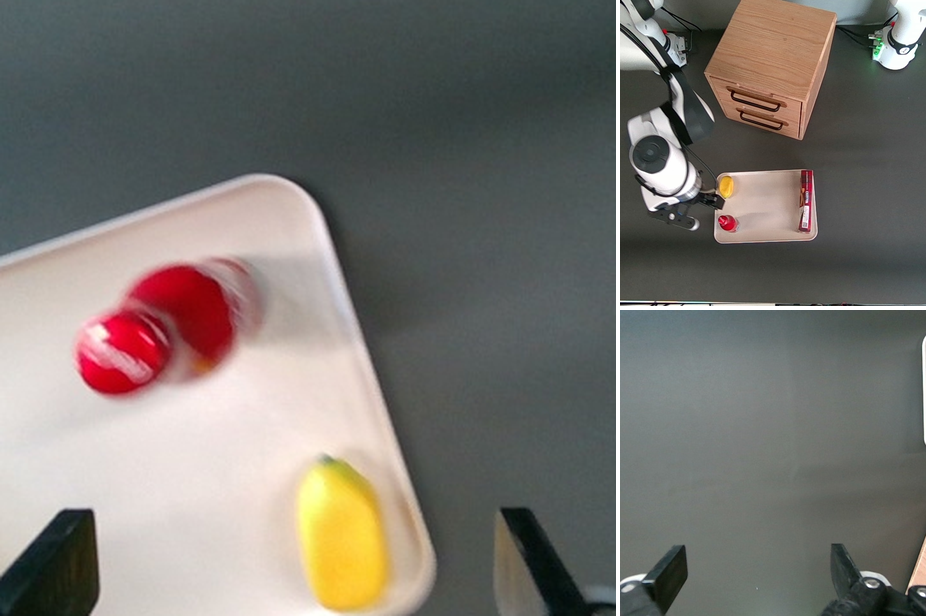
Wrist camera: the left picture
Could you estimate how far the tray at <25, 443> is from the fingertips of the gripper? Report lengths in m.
0.291 metres
